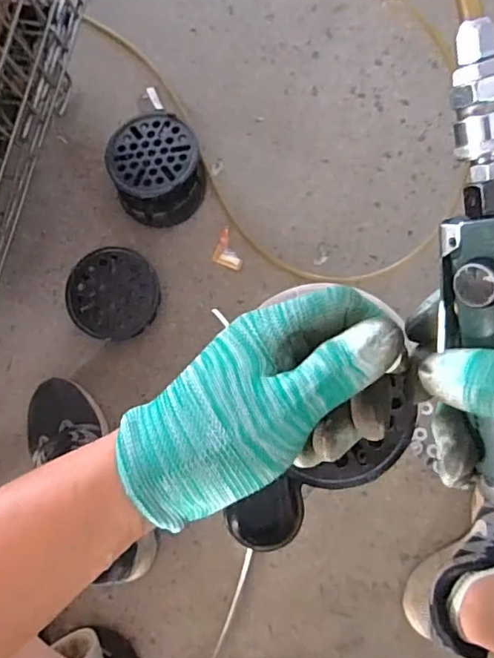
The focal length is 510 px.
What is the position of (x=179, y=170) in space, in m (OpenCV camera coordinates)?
(-0.096, -0.224, 0.724)

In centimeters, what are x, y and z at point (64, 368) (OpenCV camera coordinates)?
(-27.1, 5.8, 75.2)

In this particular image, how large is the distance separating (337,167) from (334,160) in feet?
0.04

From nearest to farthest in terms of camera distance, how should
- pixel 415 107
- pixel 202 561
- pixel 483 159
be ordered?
pixel 483 159 < pixel 202 561 < pixel 415 107

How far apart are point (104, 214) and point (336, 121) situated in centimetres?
37.5

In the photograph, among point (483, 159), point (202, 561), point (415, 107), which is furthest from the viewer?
point (415, 107)

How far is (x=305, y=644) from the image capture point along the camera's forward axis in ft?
2.23

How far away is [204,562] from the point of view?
2.301ft

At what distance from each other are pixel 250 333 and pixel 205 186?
577 millimetres

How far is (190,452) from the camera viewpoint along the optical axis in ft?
0.72

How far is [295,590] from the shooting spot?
691 mm

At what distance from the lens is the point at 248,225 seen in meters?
0.76

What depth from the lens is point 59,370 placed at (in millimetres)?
752

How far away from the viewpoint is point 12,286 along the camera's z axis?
0.77m

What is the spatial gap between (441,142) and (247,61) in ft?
1.05

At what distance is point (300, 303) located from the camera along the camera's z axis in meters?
0.24

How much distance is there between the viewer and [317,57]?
790 mm

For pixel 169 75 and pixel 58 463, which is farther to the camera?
pixel 169 75

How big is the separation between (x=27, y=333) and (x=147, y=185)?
0.29 metres

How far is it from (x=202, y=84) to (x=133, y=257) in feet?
0.98

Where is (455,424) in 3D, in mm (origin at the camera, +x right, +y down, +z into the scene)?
(100, 46, 249)

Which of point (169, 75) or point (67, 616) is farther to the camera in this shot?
point (169, 75)

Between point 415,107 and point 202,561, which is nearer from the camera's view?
point 202,561
